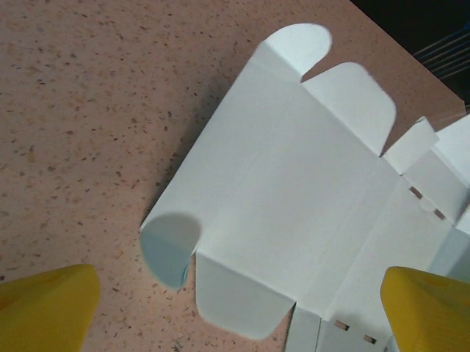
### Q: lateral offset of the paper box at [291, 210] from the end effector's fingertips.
Right by 41 mm

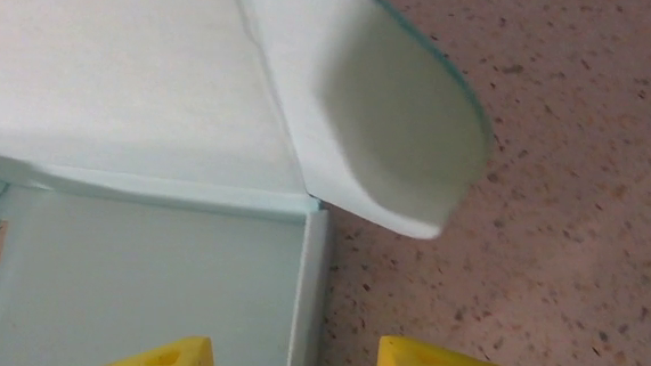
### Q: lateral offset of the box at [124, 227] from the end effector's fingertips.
Left by 71 mm

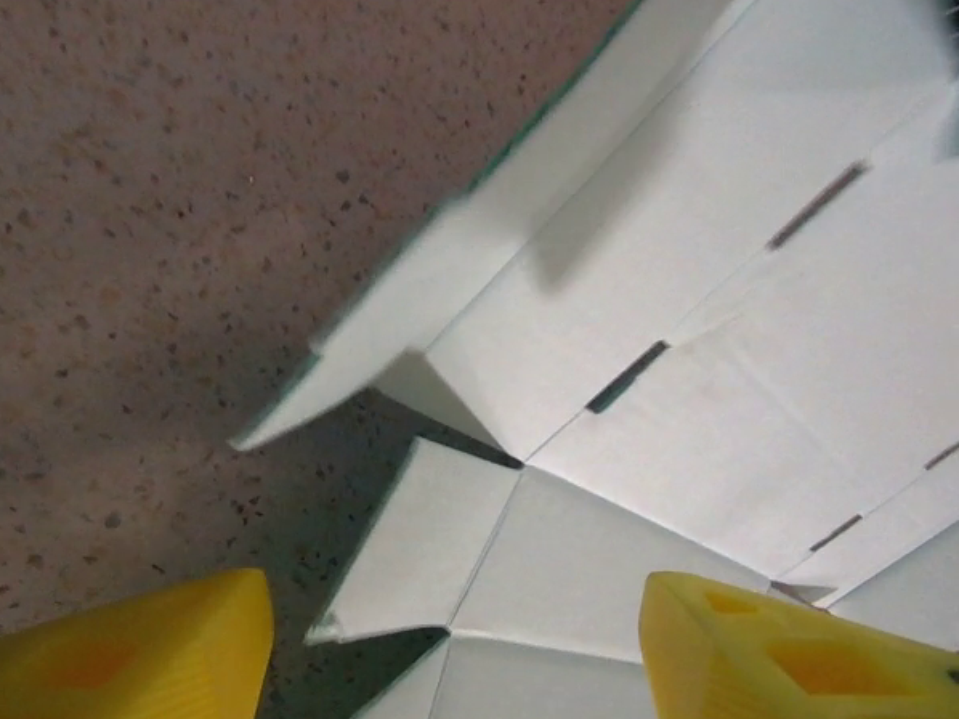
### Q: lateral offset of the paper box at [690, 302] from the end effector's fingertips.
Right by 44 mm

